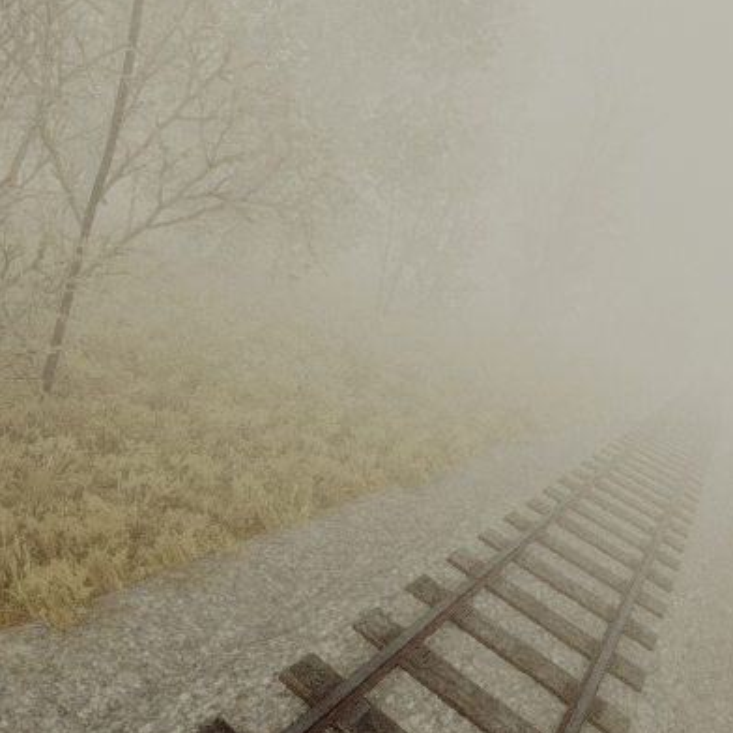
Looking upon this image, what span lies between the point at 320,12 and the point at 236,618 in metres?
19.2

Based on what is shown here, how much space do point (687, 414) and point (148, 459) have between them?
25.8 meters

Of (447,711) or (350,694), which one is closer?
(350,694)

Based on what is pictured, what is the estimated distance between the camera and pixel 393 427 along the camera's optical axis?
37.2 ft

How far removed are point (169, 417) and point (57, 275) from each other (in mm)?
2732

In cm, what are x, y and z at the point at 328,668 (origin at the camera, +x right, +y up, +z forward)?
(-30, -245, 465)

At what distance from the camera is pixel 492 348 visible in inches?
975

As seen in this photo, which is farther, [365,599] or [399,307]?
[399,307]

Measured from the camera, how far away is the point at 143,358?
33.7 feet

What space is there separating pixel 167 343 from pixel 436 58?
12.2m

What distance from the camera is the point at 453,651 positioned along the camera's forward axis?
543cm

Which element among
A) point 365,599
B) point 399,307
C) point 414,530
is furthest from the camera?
point 399,307

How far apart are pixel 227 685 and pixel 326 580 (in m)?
1.89

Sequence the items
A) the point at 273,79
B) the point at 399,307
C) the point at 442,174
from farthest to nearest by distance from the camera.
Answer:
the point at 399,307, the point at 442,174, the point at 273,79

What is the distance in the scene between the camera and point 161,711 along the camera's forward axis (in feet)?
12.9

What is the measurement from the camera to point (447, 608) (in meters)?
5.70

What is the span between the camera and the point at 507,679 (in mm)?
5298

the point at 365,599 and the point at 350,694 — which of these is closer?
the point at 350,694

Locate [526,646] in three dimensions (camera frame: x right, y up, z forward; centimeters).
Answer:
(165, -289, 578)

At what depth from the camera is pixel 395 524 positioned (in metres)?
7.68

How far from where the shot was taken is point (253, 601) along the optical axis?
5429mm
